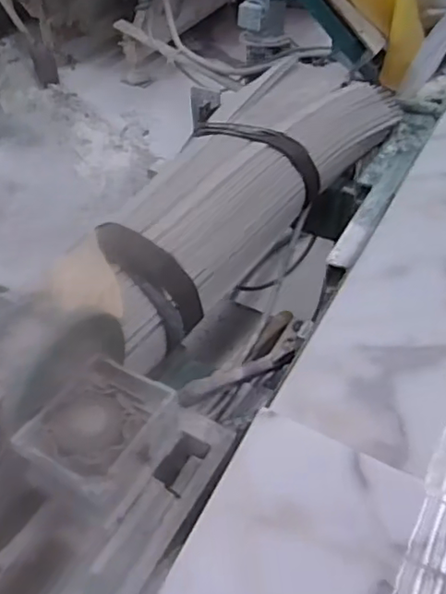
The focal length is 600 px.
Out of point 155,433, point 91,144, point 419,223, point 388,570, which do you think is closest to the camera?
point 388,570

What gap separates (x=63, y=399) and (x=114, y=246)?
0.416 meters

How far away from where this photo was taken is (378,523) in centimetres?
61.7

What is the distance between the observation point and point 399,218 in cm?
97.4

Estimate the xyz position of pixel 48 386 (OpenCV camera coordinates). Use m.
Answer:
(-0.191, 0.097, 0.653)

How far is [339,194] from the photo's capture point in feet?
4.240

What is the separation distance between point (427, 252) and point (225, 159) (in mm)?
452

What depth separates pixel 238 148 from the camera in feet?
3.942

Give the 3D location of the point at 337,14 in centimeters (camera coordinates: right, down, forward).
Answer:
(28.4, -70.5, 145.3)

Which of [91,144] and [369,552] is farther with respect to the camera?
[91,144]

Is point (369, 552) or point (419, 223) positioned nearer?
point (369, 552)

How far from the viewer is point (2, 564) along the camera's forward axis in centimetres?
66.8

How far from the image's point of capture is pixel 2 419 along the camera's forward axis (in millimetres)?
659

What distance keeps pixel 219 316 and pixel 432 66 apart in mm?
793

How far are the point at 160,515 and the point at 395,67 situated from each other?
1235mm

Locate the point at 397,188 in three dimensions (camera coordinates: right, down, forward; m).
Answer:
(0.296, -0.188, 1.033)

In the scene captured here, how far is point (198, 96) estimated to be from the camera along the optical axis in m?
2.208

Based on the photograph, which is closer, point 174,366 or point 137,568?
point 137,568

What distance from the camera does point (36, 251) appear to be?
212.4cm

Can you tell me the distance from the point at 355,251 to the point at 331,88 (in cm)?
52.7

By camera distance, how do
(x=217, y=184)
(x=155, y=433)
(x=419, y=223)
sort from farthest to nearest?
(x=217, y=184) → (x=419, y=223) → (x=155, y=433)

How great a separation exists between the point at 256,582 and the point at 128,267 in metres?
0.579

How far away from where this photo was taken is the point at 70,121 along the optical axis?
2.640m
